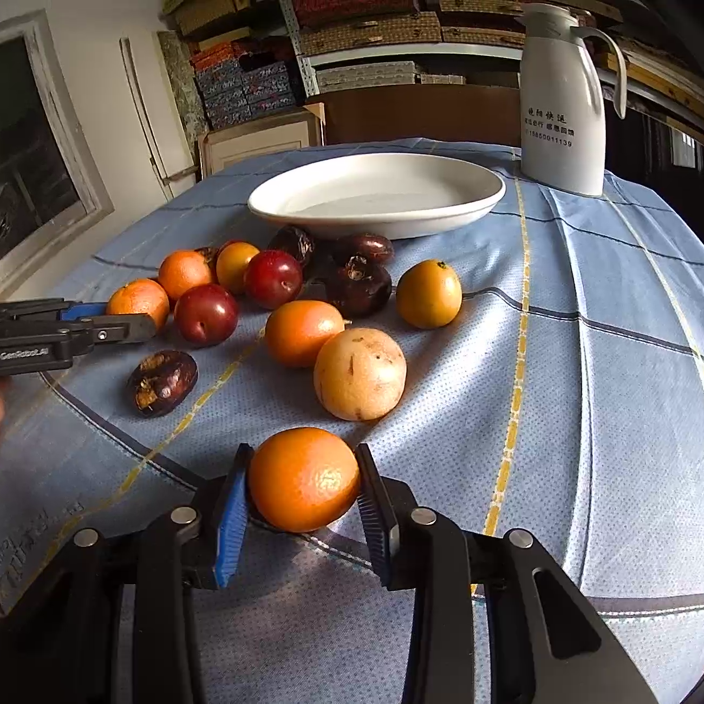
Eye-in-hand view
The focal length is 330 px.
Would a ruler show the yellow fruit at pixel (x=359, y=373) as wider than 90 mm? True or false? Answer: false
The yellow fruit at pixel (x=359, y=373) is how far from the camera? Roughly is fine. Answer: 13 cm or so.
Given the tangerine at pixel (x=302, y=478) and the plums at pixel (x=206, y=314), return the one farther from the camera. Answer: The plums is the more distant one.
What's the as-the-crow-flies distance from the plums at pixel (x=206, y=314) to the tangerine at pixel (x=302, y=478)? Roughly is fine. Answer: It comes to 13 cm.
